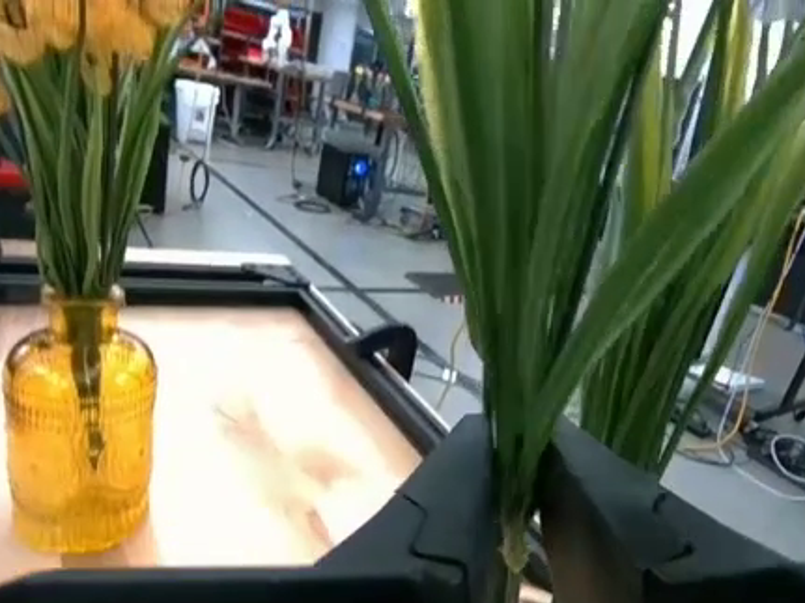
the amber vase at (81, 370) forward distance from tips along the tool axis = 6.3 inches
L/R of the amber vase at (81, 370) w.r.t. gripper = Left
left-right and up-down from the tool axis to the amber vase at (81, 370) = Left 7.2 inches and down 2.2 inches
